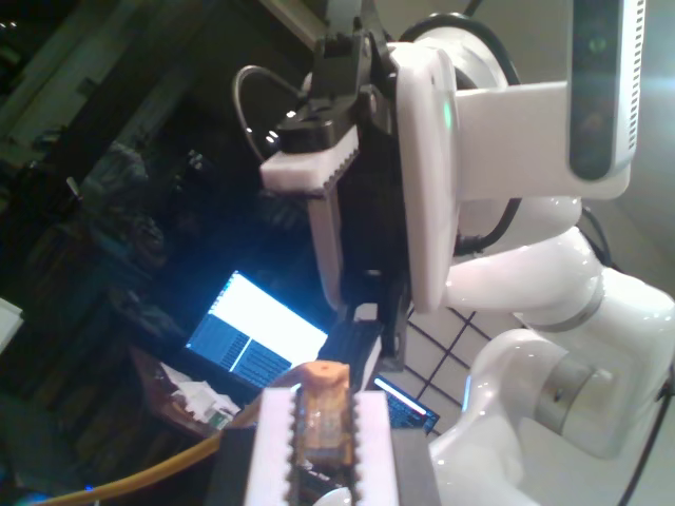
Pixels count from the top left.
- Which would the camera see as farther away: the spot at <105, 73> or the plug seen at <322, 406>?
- The spot at <105, 73>.
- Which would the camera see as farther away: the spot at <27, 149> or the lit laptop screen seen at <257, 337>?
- The spot at <27, 149>.
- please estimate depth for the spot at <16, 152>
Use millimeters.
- 2681 millimeters.
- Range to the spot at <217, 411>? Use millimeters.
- 2023 millimeters.
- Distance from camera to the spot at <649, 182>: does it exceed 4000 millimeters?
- No.
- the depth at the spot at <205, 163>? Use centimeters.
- 292.0 centimeters.
